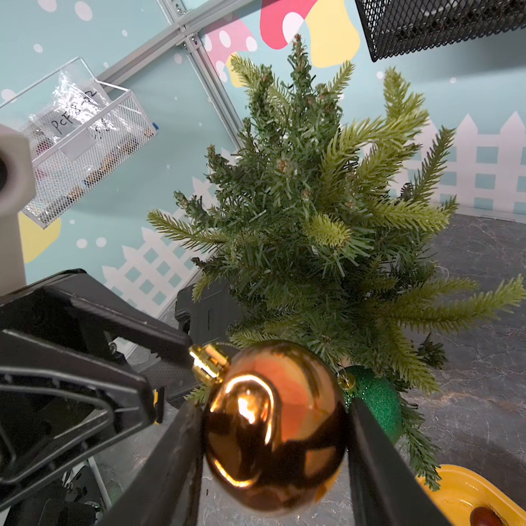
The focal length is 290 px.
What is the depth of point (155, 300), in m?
0.799
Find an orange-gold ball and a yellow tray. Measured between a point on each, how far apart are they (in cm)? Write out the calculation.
Orange-gold ball: at (277, 410), depth ≈ 7.4 cm
Yellow tray: at (467, 492), depth ≈ 30.5 cm
Gap across the image ≈ 27.5 cm
Depth gap = 30.5 - 7.4 = 23.1 cm
Total distance = √(gap across the image² + depth gap²) = √(27.5² + 23.1²) = 35.9 cm
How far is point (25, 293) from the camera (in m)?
0.139
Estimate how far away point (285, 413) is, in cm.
7.4
